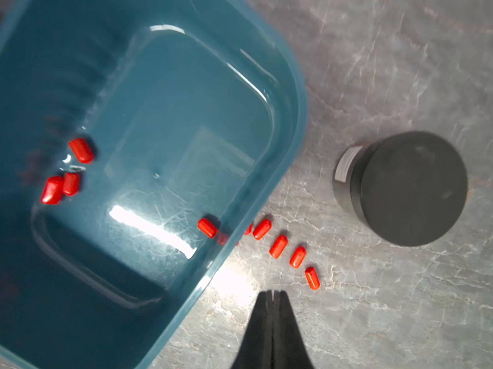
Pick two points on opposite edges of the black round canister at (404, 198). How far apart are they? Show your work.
Real size ≈ 6.8 cm
Endpoints: (388, 136), (417, 246)
Size in pixels = sqrt((417 - 388)^2 + (246 - 136)^2) = 114 px
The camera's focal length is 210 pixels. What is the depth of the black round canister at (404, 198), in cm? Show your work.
Distance = focal length * real size / size in pixels = 210 * 6.8 / 114 = 12.5 cm
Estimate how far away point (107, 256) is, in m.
0.191
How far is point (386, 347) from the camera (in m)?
0.209
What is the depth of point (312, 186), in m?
0.190
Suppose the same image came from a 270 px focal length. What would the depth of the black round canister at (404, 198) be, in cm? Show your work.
Distance = focal length * real size / size in pixels = 270 * 6.8 / 114 = 16.1 cm
